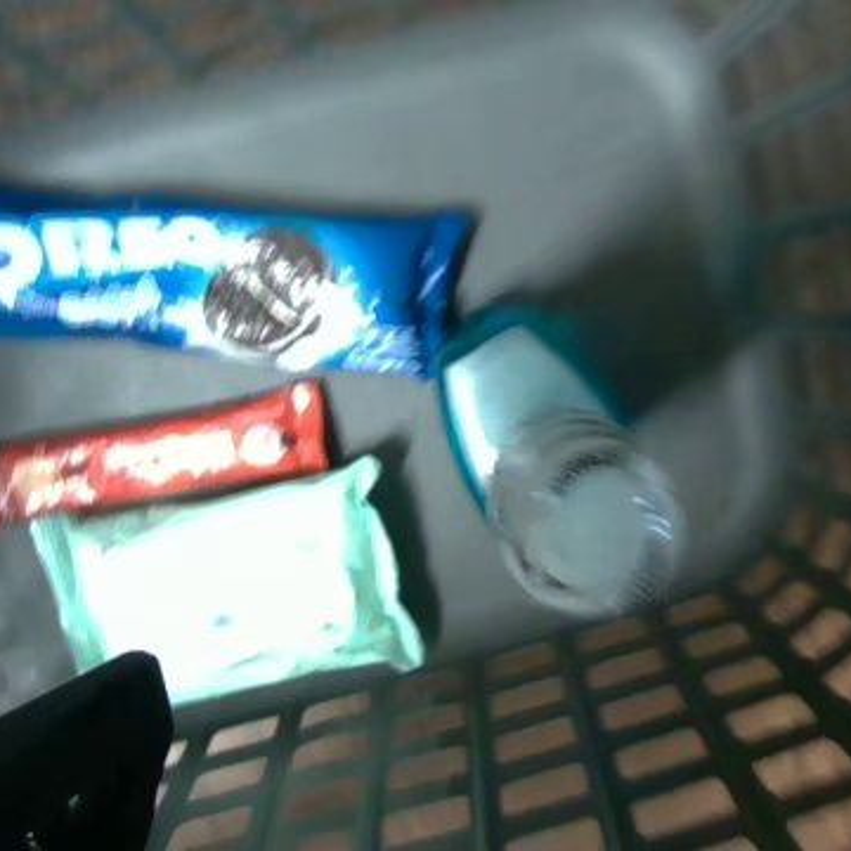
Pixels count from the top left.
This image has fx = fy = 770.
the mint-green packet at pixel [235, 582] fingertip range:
210 millimeters.
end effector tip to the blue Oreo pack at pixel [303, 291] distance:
203 millimeters.
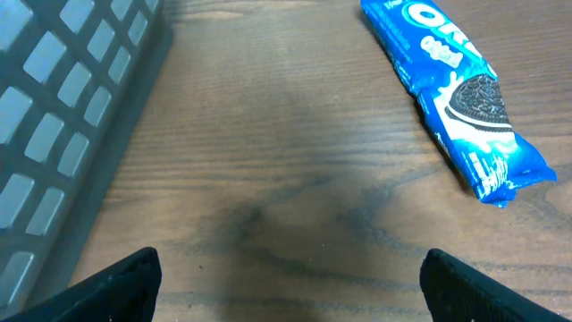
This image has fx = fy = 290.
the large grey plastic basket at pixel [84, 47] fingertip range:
173 millimeters.
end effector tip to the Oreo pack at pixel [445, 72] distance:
177 millimeters.
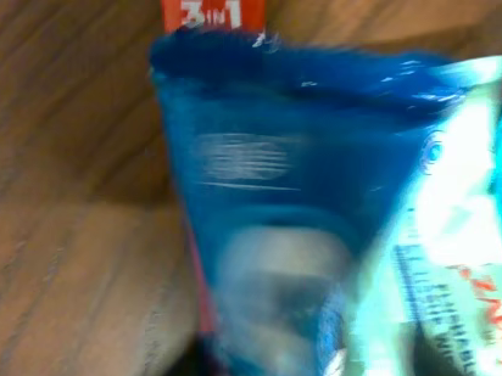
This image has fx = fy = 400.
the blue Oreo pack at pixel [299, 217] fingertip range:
36 millimeters.
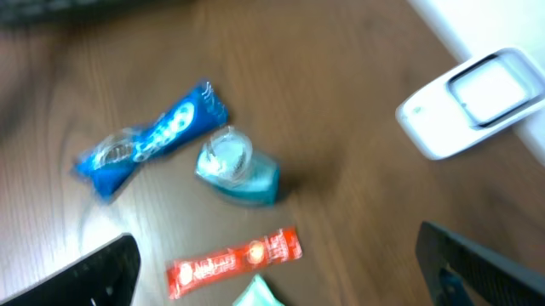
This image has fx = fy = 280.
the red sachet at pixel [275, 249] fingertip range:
251 millimeters.
